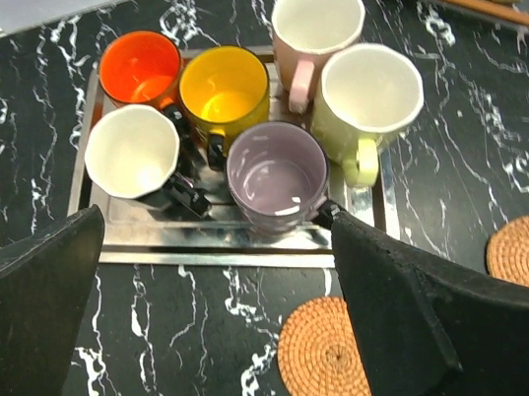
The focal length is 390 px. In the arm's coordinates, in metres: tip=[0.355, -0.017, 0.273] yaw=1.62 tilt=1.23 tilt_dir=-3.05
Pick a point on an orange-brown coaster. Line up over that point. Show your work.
Orange-brown coaster: at (321, 370)
Going straight down, the gripper lands at: (247, 278)
Gap right in the image: about 0.066 m
Gap up in the image: about -0.084 m
Image right, in the arm's axes = (cos(yaw), sin(yaw)) = (cos(1.62), sin(1.62)) = (-0.049, 0.999)
Image up, in the arm's axes = (-sin(yaw), cos(yaw)) = (-0.999, -0.049)
Move = gap right * image right + gap up * image up = 0.066 * (-0.049, 0.999) + (-0.084) * (-0.999, -0.049) = (0.081, 0.070) m
Goal = tip + move = (0.355, -0.017) + (0.081, 0.070) = (0.436, 0.053) m
Length of the move = sqrt(0.081^2 + 0.070^2) = 0.107 m
Lined up before moving (within 0.02 m)? 0.107 >= 0.02, so no
